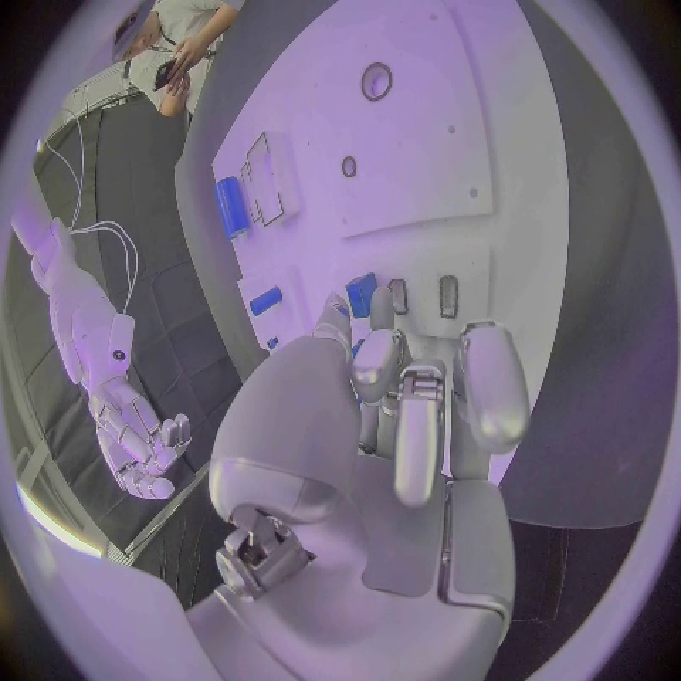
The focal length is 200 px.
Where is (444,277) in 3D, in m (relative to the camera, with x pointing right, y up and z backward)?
(0.065, 0.033, -0.112)

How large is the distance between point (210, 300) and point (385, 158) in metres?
0.613

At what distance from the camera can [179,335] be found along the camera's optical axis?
2.829 ft

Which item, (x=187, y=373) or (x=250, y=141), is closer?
(x=250, y=141)

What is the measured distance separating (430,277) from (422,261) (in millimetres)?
10

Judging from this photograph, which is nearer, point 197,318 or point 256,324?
point 256,324

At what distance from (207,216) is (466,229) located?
459 mm

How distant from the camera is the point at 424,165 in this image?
0.298 feet

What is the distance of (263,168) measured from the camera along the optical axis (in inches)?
5.90

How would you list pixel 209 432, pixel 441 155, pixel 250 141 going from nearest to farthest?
pixel 441 155
pixel 250 141
pixel 209 432

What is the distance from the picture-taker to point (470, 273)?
10.2 cm

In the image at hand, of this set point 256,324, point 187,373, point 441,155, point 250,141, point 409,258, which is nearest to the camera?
point 441,155

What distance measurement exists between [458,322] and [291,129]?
195 mm

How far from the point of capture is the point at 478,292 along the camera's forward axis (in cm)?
10.3

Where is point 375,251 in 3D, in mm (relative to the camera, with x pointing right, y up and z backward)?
(24, 55, -141)

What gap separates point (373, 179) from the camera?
11.3 centimetres

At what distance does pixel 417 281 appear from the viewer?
126mm

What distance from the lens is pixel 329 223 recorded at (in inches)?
6.10

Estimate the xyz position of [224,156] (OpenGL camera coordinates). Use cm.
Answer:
(-18.0, 22.2, -20.6)

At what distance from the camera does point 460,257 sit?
10.2cm

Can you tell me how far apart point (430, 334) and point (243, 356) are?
0.510 m

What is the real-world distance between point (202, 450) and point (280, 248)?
1.421m

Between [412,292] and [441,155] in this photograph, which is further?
[412,292]
